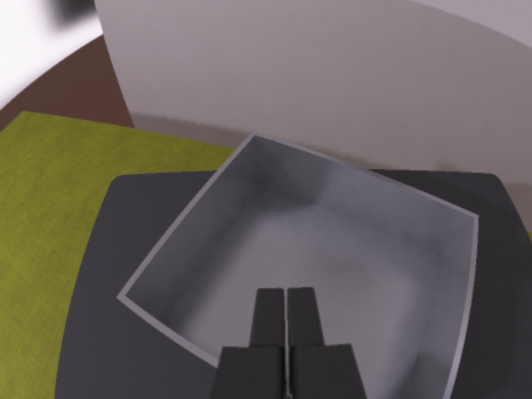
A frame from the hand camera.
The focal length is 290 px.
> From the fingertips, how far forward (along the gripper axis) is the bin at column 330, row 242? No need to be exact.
7 inches.
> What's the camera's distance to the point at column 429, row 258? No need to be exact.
11 inches.
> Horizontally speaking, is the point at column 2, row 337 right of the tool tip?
No.
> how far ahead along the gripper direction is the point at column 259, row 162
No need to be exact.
9 inches.
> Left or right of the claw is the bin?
Right.
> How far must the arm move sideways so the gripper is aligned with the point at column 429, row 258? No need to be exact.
Right: 6 inches.
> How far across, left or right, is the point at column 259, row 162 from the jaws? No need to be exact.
Left: 1 inch.
